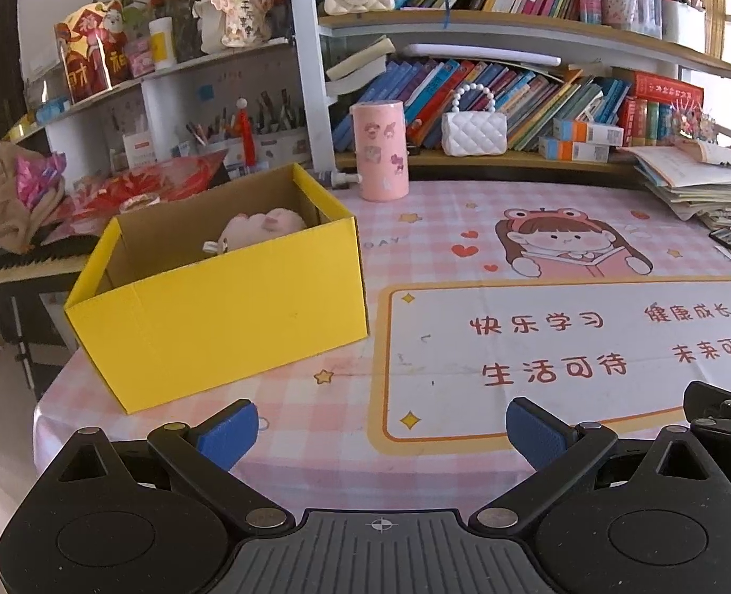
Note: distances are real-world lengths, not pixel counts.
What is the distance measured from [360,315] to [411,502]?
0.550 feet

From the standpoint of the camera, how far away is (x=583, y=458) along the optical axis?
7.2 centimetres

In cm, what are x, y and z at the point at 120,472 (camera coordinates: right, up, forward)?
(-5.2, -3.6, 6.5)

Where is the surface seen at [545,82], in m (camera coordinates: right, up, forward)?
(0.363, 0.445, 0.661)

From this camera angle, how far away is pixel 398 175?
627 millimetres

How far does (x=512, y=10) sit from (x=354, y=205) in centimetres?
51.4

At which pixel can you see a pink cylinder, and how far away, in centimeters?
[381,151], 59.7 centimeters

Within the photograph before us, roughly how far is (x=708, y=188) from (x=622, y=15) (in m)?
0.36

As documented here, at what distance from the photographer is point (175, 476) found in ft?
0.24

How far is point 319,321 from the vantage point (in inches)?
12.99

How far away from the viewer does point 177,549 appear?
0.05m

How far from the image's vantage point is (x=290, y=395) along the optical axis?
1.015 feet

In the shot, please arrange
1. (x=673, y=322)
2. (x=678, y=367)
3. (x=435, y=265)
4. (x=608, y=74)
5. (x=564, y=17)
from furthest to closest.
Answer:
1. (x=608, y=74)
2. (x=564, y=17)
3. (x=435, y=265)
4. (x=673, y=322)
5. (x=678, y=367)

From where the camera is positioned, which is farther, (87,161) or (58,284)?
(87,161)

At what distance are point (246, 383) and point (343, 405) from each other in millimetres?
91

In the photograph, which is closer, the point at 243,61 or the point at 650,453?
the point at 650,453

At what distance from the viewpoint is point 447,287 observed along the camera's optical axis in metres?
0.42

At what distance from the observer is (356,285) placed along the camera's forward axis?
1.071ft

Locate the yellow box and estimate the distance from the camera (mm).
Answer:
(224, 307), 288 mm

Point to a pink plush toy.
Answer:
(264, 228)
